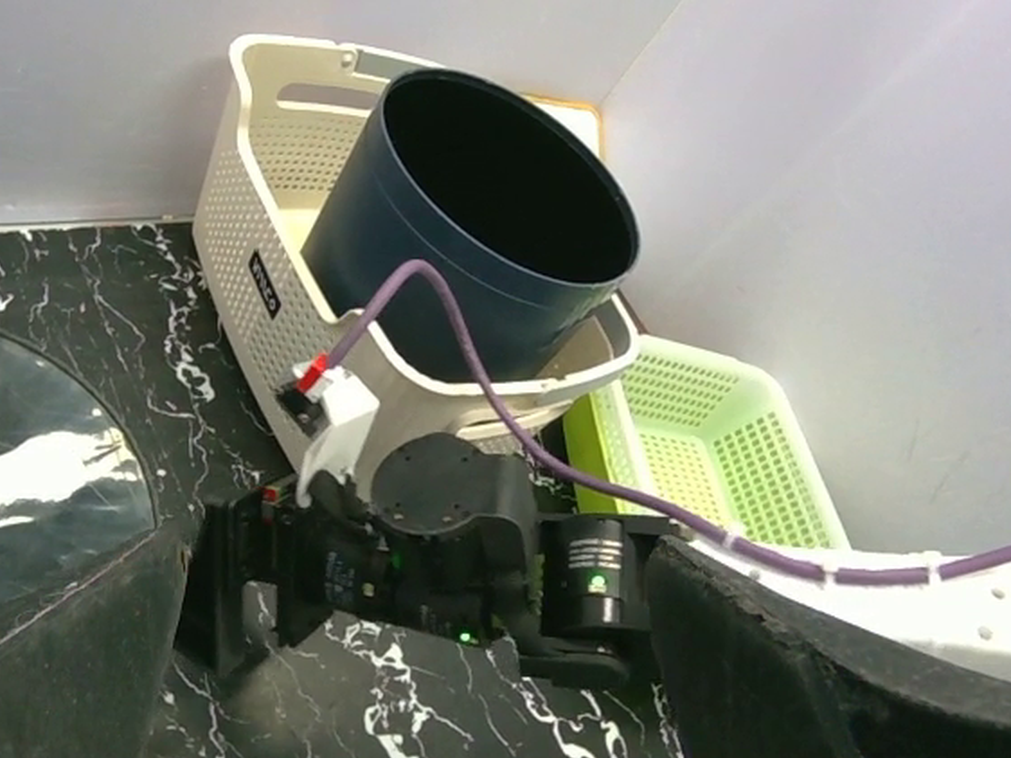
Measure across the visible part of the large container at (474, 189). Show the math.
Actual size ~ 20.5 cm
Opposite edges: (345, 161), (607, 297)
Apparent size = sqrt((607 - 345)**2 + (297 - 161)**2) = 295 px
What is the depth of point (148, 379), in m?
0.64
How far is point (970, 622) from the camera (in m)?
0.34
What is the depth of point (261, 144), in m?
0.72
